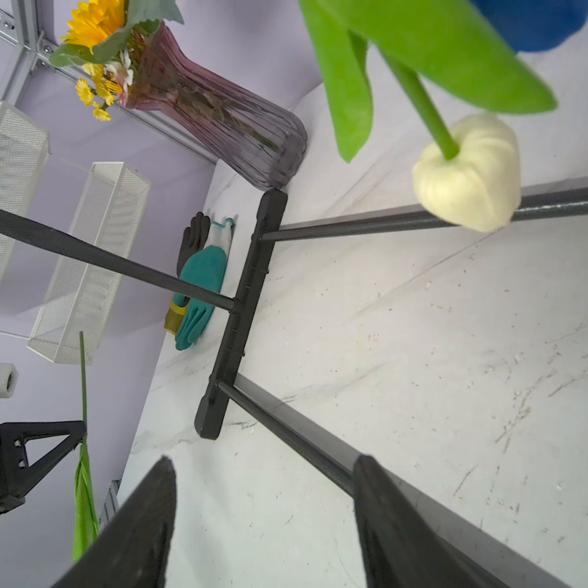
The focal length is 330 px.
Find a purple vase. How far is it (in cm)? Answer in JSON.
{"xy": [248, 131], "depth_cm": 41.1}
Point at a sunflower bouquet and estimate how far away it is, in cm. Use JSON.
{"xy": [111, 27], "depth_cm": 29.7}
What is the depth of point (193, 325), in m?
0.551
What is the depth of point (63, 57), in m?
0.313
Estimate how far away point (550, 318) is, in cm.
17.7
